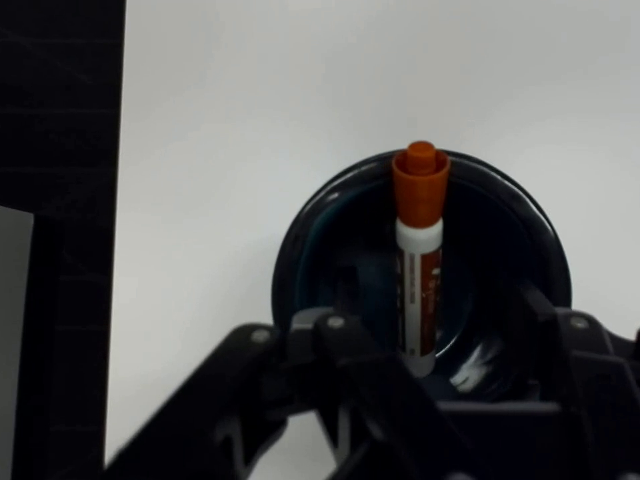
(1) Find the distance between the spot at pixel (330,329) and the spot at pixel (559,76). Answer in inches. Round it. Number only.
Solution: 9
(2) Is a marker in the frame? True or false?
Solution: true
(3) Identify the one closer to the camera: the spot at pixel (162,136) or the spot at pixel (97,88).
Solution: spot at pixel (162,136)
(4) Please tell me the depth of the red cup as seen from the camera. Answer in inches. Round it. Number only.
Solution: no red cup visible
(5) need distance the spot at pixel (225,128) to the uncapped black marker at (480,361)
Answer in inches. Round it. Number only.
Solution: can't see any uncapped black marker
